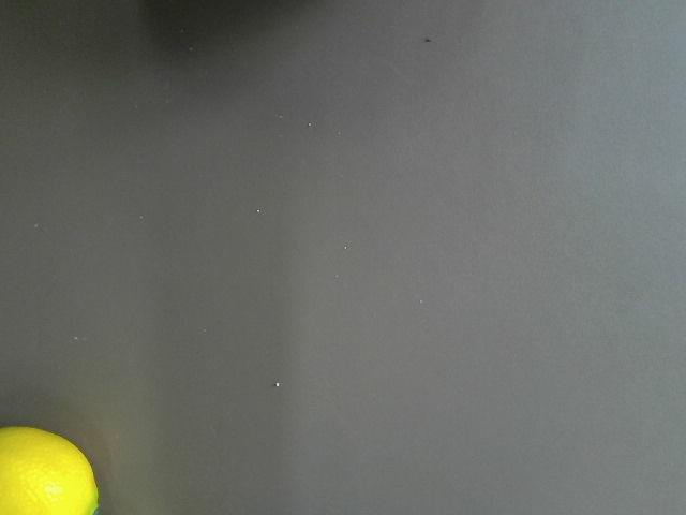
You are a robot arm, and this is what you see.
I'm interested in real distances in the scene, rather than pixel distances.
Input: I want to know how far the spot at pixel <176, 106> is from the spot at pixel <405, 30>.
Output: 5.8 inches
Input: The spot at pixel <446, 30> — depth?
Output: 11.5 inches
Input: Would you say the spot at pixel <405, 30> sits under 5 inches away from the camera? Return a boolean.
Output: false
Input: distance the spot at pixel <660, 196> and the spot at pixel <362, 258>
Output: 7.3 inches
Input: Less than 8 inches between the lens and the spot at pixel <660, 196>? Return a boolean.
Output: false
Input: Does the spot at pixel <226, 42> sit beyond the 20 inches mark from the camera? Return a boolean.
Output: false
